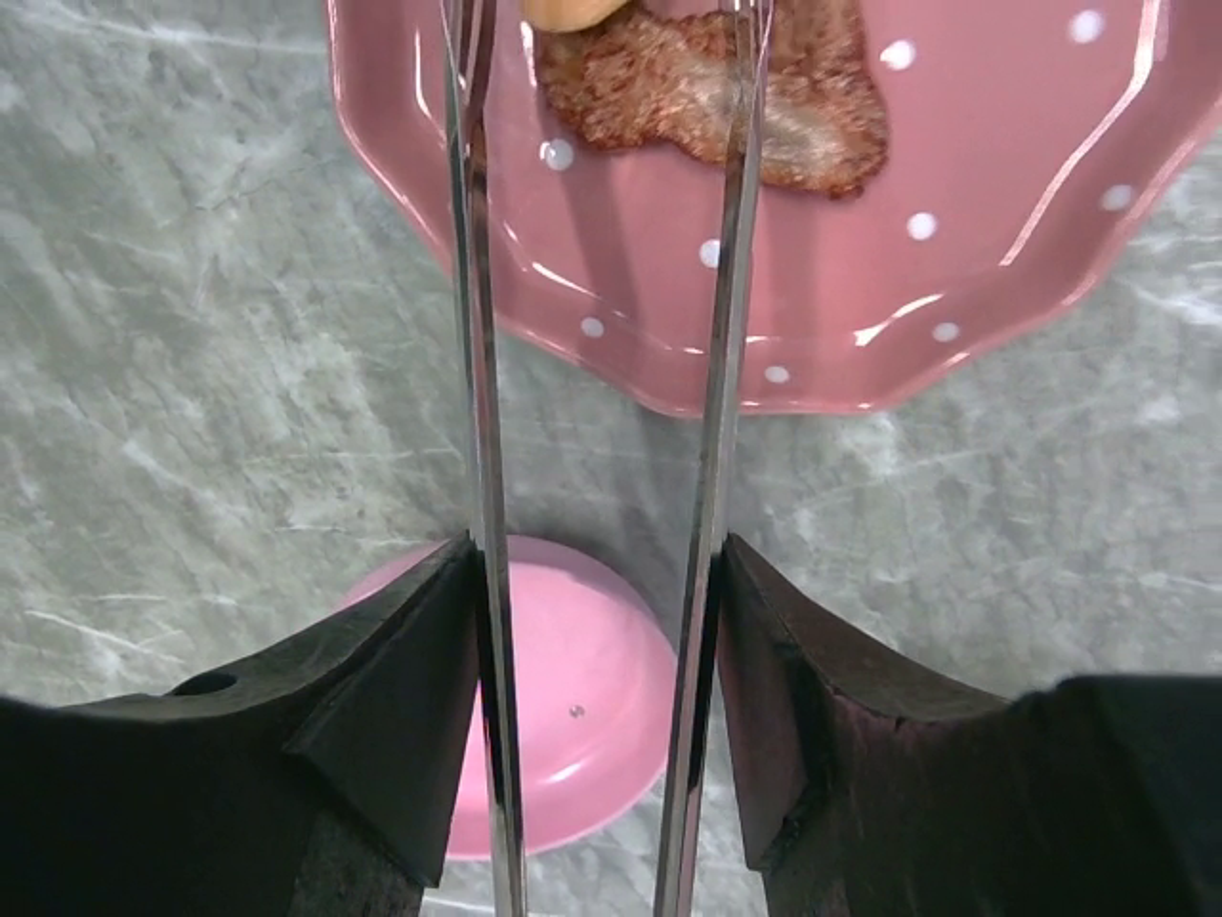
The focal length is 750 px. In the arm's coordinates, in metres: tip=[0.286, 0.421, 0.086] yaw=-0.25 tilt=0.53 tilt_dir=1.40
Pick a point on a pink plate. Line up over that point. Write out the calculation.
Pink plate: pixel (1045, 115)
Spot straight below the gripper: (619, 437)
Offset right in the picture ≈ 0.098 m
Offset up in the picture ≈ 0.084 m
Picture right, in the arm's axes = (cos(yaw), sin(yaw)) = (cos(-0.25), sin(-0.25)) = (0.969, -0.247)
Picture up, in the arm's axes = (-sin(yaw), cos(yaw)) = (0.247, 0.969)
Move = offset right * picture right + offset up * picture up = 0.098 * (0.969, -0.247) + 0.084 * (0.247, 0.969) = (0.116, 0.057) m
New position = tip + move = (0.286, 0.421) + (0.116, 0.057) = (0.402, 0.478) m
Distance to move = sqrt(0.116^2 + 0.057^2) = 0.129 m
Lined up before the move (within 0.02 m)? 0.129 >= 0.02, so no
